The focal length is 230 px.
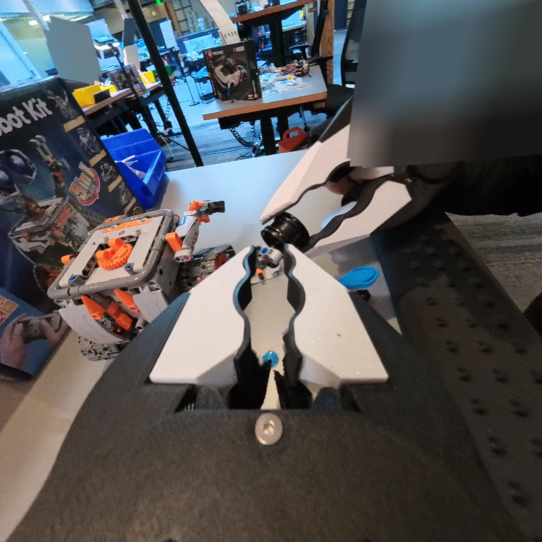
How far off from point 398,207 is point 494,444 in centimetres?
16.7

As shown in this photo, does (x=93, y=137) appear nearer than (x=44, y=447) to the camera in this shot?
No

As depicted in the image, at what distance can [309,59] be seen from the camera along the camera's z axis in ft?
6.080

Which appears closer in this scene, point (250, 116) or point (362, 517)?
point (362, 517)

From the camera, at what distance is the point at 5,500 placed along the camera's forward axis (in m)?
0.187

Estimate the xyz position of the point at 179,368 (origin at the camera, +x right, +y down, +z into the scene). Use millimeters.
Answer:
(-26, 28, 65)

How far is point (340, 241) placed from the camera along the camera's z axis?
0.169 meters

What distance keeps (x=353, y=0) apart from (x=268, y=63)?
2.845 metres

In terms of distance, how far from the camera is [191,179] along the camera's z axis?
54.8 cm

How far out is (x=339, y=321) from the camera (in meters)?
0.081

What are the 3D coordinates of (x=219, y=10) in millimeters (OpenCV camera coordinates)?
(-349, -1771, 1548)

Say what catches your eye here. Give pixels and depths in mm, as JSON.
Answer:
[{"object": "blue bin", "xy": [138, 164], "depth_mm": 579}, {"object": "dark blue kit box", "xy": [43, 191], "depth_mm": 276}, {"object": "white table", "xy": [234, 181], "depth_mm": 499}]

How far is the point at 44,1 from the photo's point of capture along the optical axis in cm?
435.2

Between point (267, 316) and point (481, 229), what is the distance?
1.598 m

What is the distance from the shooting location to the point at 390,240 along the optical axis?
275mm

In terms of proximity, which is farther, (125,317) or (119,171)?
(119,171)

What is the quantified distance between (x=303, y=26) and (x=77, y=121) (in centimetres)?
647.4

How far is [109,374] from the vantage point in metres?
0.064
